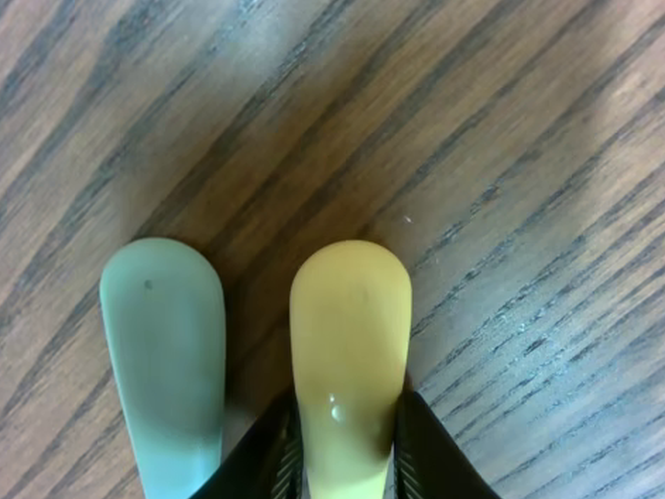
quick q: the spot at pixel [544, 188] under 5 inches from the cam?
Yes.
camera to the spot at pixel [249, 373] distance pls
Measure in inches.
Around 3.7 inches.
What's the distance from my viewpoint to the spot at pixel [69, 95], in inches?
Around 3.1 inches.
